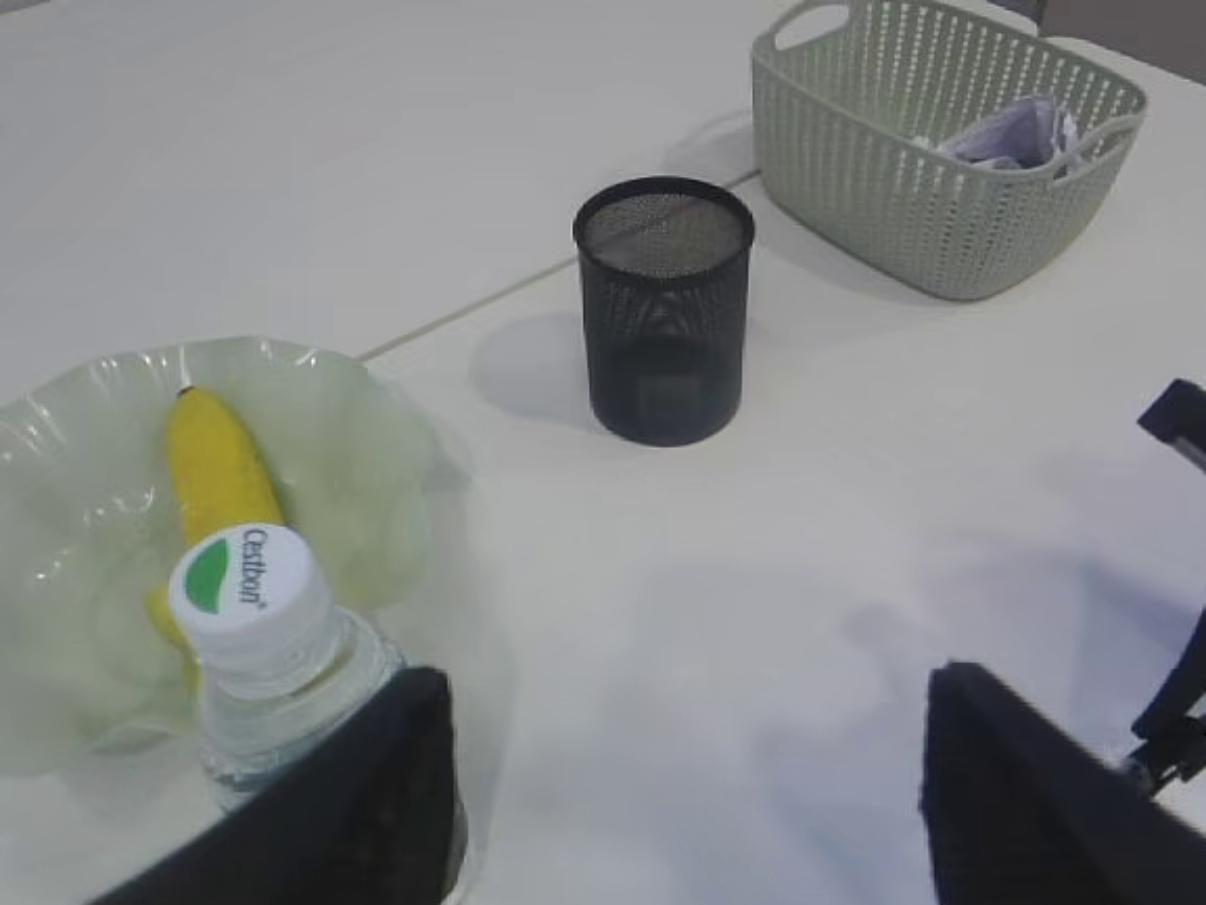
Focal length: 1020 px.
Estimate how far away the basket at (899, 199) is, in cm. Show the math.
Real size ≈ 22.5 cm
Edge pixels: (752, 46), (1090, 220)
Apparent size = √((1090 − 752)² + (220 − 46)²) = 380 px
Distance = focal length × real size ÷ apparent size = 1020 × 22.5 ÷ 380 = 60.4 cm
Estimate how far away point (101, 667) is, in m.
0.424
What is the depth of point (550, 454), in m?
0.515
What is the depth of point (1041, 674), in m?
0.424
